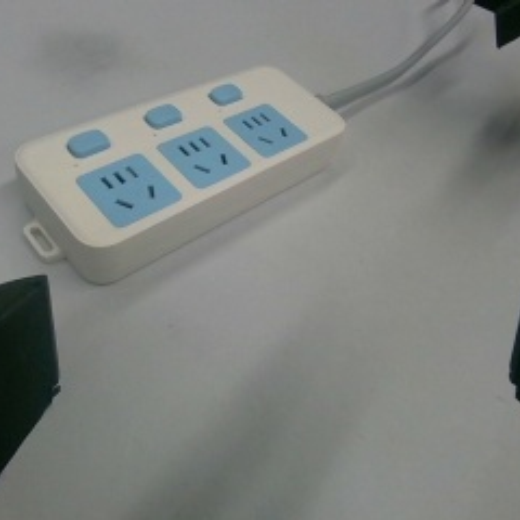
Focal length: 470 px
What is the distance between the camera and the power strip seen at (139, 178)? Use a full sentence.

Relative to the camera, the power strip seen at (139, 178) sits at a depth of 0.211 m.

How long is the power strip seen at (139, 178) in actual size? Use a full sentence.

From one end to the other, the power strip seen at (139, 178) is roughly 0.175 m.

